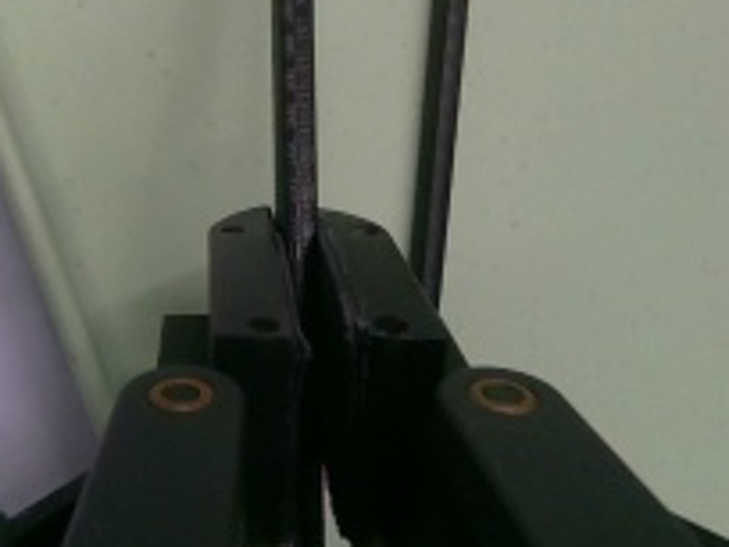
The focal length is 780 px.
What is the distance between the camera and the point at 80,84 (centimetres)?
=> 10.6
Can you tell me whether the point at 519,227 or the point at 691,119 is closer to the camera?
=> point at 519,227
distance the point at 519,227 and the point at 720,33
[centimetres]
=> 7.1
